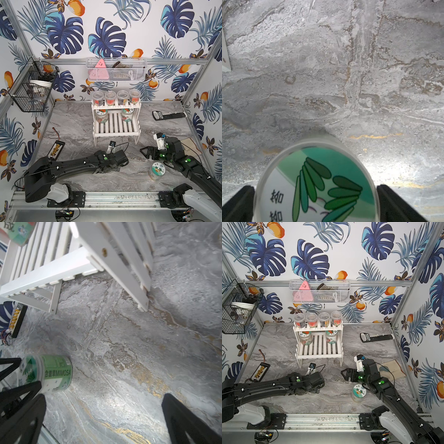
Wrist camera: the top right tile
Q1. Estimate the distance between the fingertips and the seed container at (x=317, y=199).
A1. 0.3 in.

